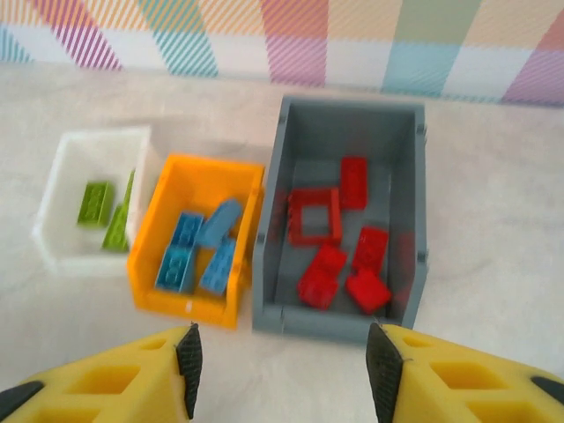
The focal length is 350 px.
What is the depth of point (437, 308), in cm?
38.9
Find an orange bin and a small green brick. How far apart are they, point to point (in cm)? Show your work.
Orange bin: at (195, 184), depth ~ 44.4 cm
Small green brick: at (94, 213), depth ~ 45.3 cm
Offset across the image ~ 14.0 cm
Depth offset = 45.3 - 44.4 = 0.9 cm
Straight-line distance = sqrt(offset across the image**2 + depth offset**2) = sqrt(14.0**2 + 0.9**2) = 14.0 cm
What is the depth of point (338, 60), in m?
0.501
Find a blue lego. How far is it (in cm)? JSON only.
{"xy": [216, 228], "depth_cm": 40.6}
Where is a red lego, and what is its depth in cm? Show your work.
Pixel: (353, 166)
Edges: (340, 182), (367, 182)
Apparent size = 367 - 340 = 27 px
Physical size ~ 3.3 cm
Depth = focal length * physical size / apparent size = 350 * 3.3 / 27 = 42.8 cm
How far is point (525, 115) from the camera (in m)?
0.485
